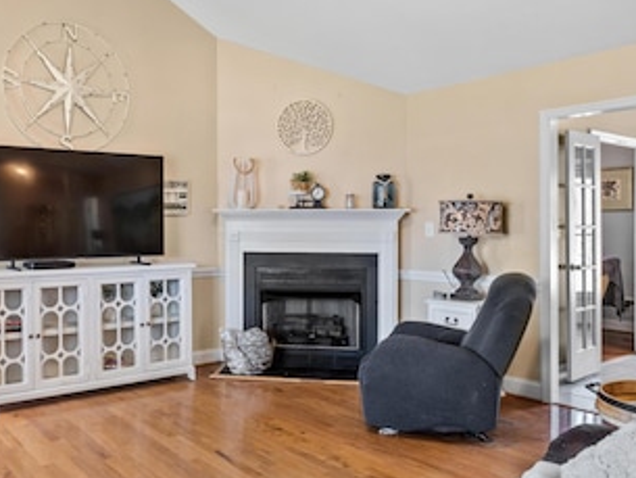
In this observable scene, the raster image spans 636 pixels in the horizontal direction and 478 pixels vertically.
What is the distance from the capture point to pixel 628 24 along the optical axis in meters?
3.82

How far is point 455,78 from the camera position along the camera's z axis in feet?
15.7

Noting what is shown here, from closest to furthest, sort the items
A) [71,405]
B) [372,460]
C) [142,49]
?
[372,460]
[71,405]
[142,49]

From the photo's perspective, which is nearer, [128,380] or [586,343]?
[128,380]

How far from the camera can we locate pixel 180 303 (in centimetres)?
461

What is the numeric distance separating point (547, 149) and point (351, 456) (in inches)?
98.3

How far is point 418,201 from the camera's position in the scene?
506cm

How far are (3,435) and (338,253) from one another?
2853 mm

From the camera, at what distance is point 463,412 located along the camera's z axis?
3.47 metres

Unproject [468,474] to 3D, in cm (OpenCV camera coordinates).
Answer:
(70, 114, 309)

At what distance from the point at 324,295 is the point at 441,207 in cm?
124

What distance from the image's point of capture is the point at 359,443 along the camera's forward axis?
11.3 feet

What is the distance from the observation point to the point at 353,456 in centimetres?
325

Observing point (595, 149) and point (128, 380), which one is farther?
point (595, 149)

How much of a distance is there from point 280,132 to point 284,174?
1.18 ft

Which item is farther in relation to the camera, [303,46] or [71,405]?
[303,46]

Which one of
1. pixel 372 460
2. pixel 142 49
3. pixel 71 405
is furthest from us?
pixel 142 49

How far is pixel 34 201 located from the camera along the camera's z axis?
3.95 m

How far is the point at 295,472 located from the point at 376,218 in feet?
8.12

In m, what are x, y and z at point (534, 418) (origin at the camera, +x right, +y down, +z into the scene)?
(1.31, 1.12, 4.06)

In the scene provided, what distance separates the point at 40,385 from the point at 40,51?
2.42 meters

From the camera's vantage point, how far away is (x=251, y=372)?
15.8 ft

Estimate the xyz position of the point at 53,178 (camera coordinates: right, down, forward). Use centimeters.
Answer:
(-189, -43, 404)
